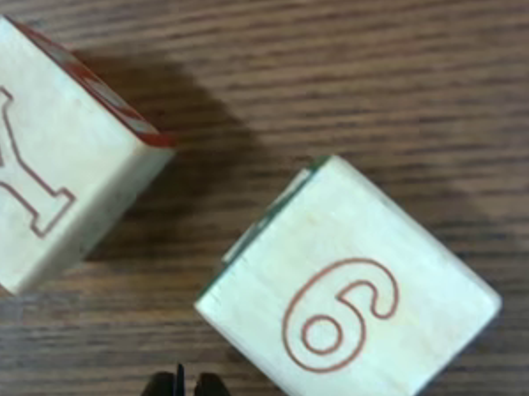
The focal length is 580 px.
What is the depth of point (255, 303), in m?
0.079
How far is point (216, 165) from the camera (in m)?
0.109
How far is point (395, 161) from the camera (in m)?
0.104
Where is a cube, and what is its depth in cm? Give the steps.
Position in the image: (344, 299)
Opposite edges: (258, 223), (430, 378)
Size in the image = sqrt((430 - 258)**2 + (378 - 223)**2) = 232 px
Real size ~ 3.1 cm
Distance from the camera = focal length * real size / size in the image = 580 * 3.1 / 232 = 7.8 cm
